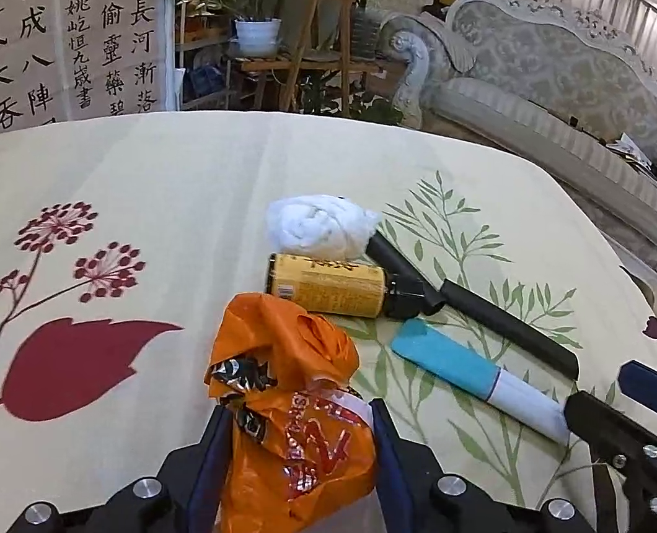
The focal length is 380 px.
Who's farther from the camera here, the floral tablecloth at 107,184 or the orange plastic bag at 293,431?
The more distant is the floral tablecloth.
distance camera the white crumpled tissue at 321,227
Its depth is about 16.8 cm.
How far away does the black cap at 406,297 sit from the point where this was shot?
Close to 16.8 cm.
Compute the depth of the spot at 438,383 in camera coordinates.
Estimated at 15.4 cm.
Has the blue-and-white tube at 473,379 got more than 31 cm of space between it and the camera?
no
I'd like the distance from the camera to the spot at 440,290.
It's about 19.1 cm away.
